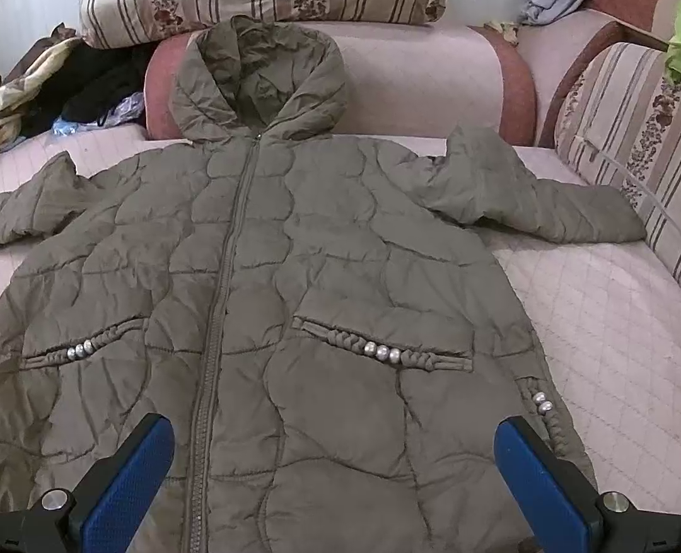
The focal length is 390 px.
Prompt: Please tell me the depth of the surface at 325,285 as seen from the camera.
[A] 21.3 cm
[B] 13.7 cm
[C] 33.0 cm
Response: [C]

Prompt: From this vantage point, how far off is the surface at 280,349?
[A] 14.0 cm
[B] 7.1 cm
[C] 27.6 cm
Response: [C]

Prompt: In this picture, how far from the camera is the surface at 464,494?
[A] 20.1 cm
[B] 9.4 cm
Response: [A]

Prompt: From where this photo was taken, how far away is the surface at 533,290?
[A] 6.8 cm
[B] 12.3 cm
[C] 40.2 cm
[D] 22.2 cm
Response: [C]

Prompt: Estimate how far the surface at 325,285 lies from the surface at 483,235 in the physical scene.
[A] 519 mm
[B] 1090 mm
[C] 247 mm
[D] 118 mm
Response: [C]

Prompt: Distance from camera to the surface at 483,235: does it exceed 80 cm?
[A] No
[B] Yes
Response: [A]

